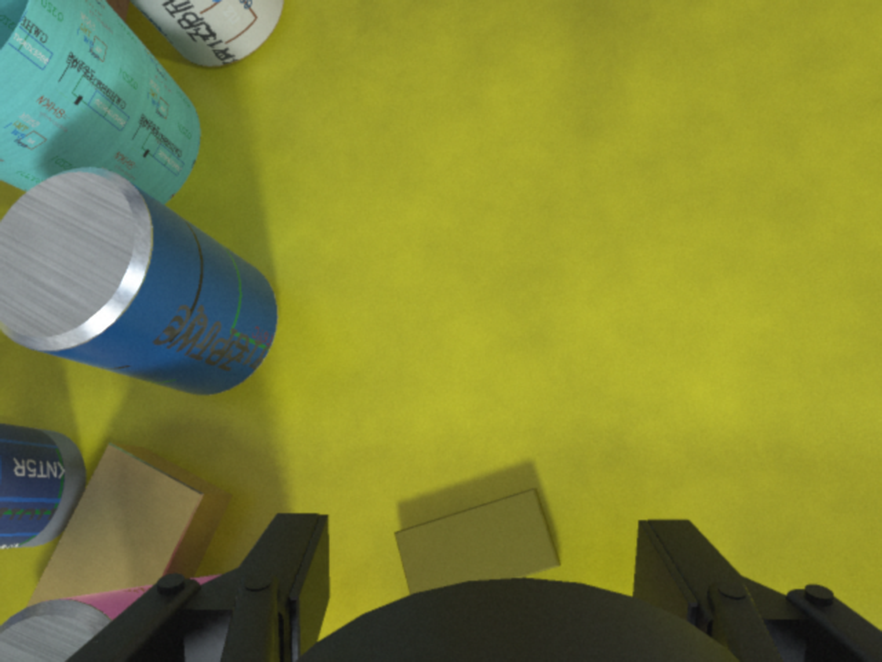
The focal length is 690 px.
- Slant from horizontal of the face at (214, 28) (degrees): 90
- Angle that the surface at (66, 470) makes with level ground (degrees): 89
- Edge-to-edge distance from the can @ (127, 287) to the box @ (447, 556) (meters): 0.108
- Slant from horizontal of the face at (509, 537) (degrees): 0
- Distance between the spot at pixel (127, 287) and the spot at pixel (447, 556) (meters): 0.167
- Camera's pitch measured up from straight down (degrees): 20
